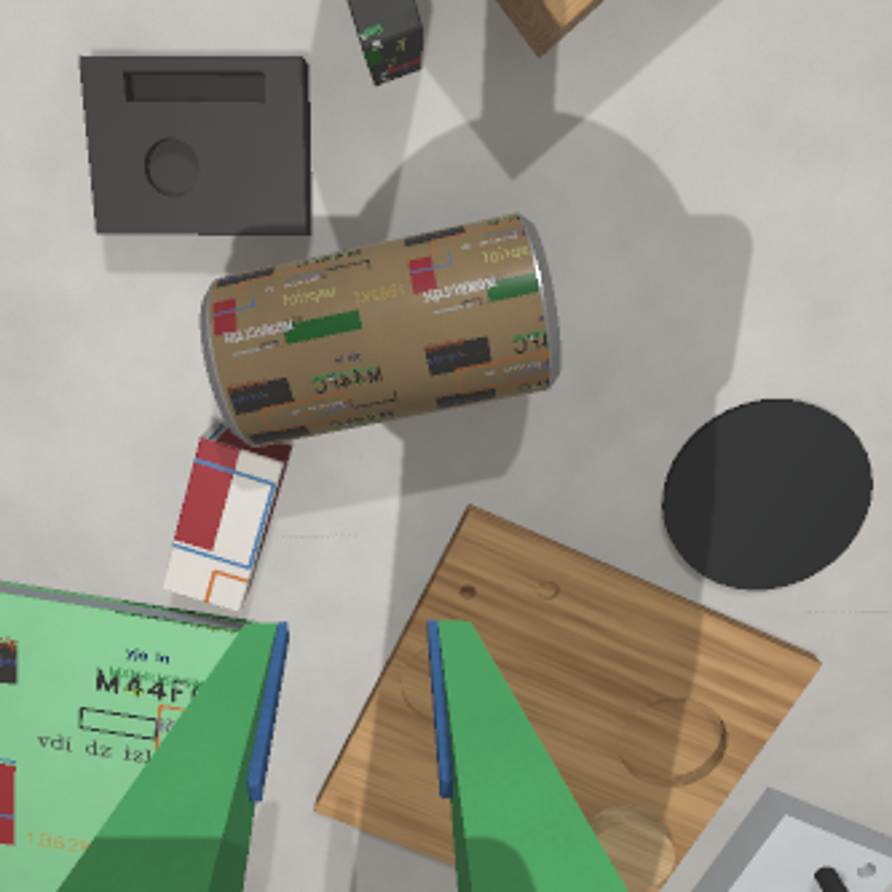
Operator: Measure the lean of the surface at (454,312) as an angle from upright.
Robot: 78°
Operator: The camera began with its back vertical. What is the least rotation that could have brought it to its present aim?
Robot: 73°
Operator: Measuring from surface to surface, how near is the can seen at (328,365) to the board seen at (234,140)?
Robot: 1 cm
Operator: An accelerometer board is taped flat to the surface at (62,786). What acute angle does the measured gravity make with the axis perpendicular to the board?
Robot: 0°
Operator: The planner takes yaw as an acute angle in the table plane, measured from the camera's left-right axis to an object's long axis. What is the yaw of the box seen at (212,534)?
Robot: 71°
